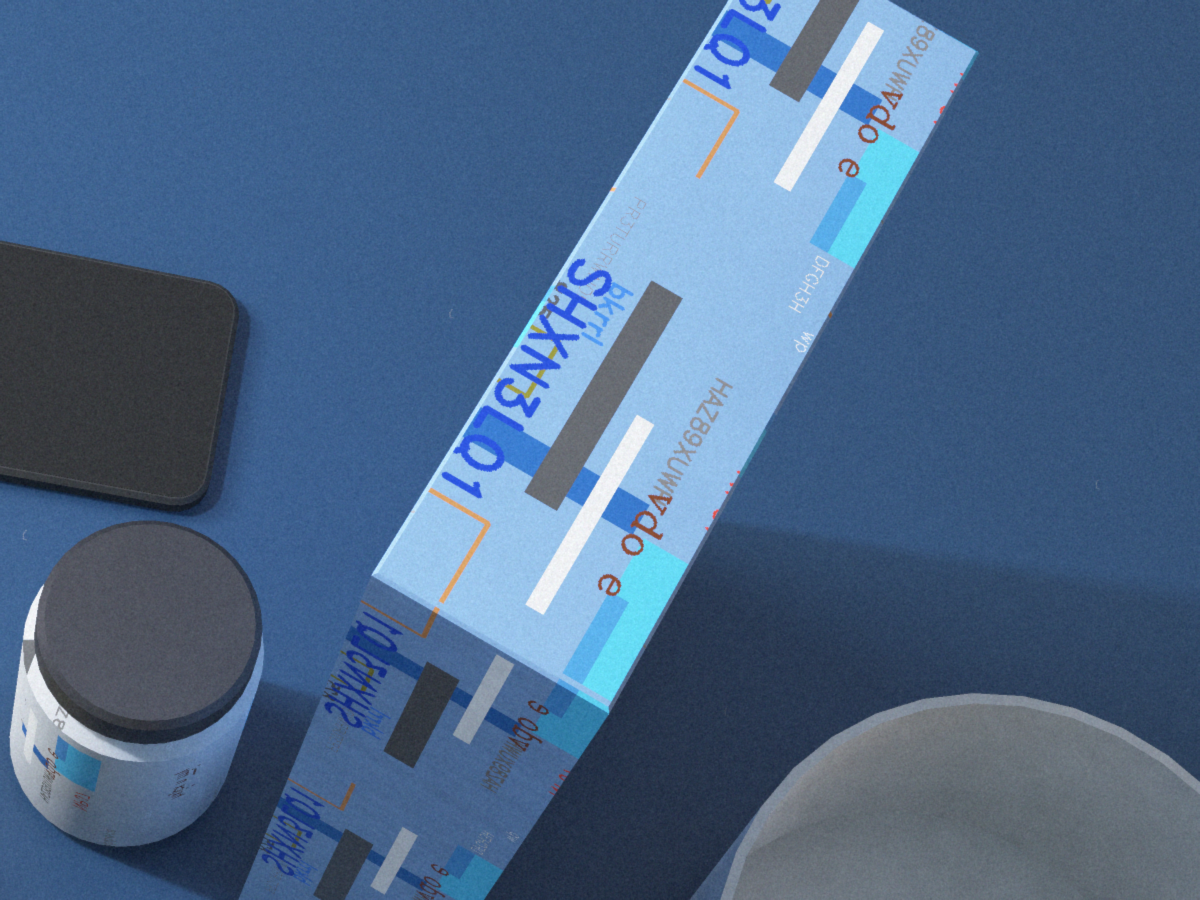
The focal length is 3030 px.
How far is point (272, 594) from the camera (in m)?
0.906
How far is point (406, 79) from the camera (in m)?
0.989
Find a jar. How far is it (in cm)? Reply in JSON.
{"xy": [135, 682], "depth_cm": 77.8}
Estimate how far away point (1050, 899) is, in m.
0.916
